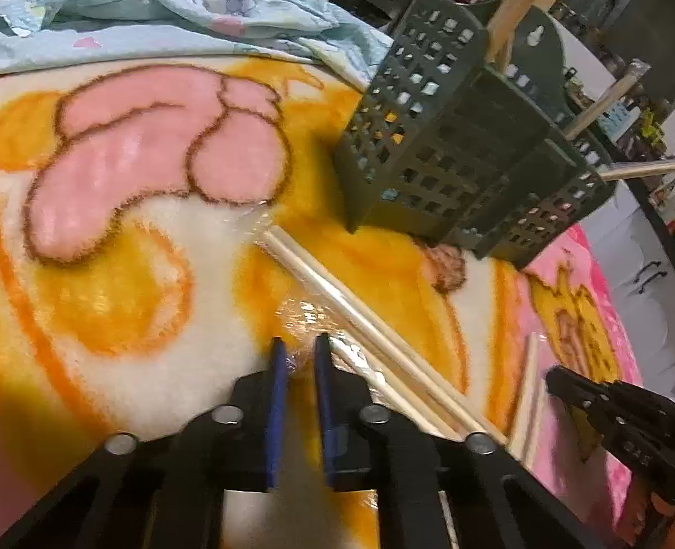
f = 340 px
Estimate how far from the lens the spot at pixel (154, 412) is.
9.2 cm

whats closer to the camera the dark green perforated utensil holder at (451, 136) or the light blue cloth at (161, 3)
the dark green perforated utensil holder

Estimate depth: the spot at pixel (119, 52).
16.6 cm

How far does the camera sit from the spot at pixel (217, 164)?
15.8 cm

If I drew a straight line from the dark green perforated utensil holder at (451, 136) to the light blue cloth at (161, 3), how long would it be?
25.7 cm

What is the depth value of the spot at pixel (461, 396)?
15.4 cm

